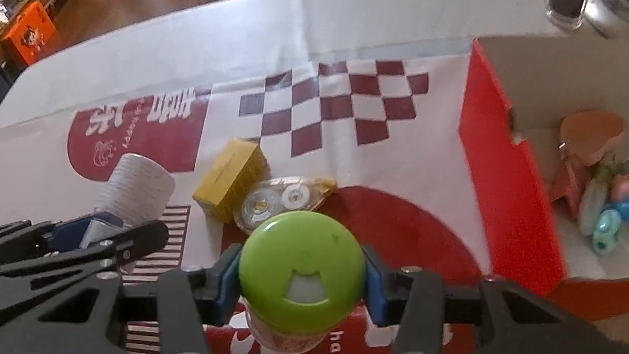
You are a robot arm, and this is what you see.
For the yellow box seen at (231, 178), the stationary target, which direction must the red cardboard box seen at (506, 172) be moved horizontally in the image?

left

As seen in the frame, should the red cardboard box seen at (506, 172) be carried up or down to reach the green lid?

down

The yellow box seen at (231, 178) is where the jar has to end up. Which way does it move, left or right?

right

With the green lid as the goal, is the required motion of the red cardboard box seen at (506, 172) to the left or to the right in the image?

left

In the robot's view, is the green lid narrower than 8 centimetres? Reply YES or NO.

YES.

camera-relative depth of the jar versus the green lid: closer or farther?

farther

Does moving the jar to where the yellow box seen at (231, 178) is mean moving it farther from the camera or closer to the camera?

farther

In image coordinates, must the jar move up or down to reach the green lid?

down

